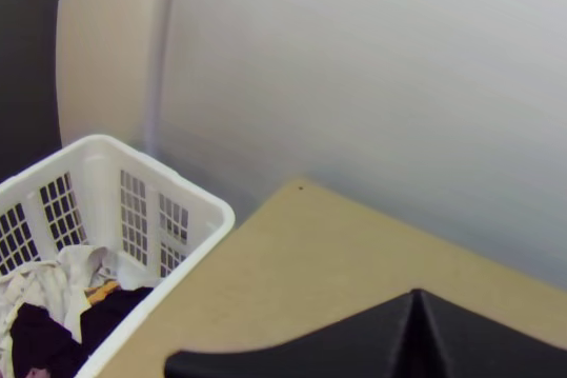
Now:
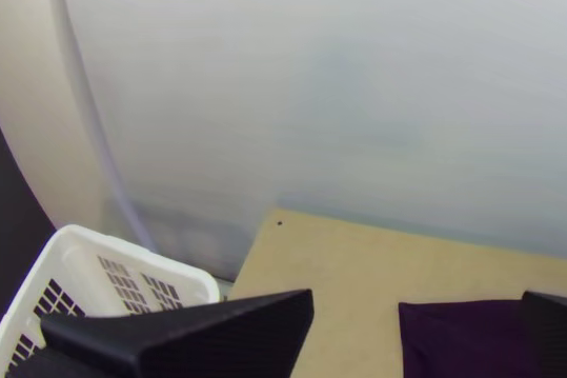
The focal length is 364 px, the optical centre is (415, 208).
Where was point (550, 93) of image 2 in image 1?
[545, 131]
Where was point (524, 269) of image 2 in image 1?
[502, 281]
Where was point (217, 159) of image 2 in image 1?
[259, 126]
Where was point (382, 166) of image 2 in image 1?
[399, 166]
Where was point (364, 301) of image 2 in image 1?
[361, 259]
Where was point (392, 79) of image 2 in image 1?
[428, 94]
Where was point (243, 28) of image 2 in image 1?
[327, 23]
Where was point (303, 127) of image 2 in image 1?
[345, 116]
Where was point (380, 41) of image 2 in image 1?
[428, 62]
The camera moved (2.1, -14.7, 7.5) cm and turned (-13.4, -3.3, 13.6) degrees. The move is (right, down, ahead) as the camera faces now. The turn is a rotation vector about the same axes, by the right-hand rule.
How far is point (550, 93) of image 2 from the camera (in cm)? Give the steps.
In image 1: (545, 131)
Lens distortion: too large to triangulate
Depth by eye ≈ 40.2 cm
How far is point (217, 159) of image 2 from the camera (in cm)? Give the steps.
In image 1: (259, 126)
Lens distortion: too large to triangulate
Depth by eye ≈ 52.8 cm
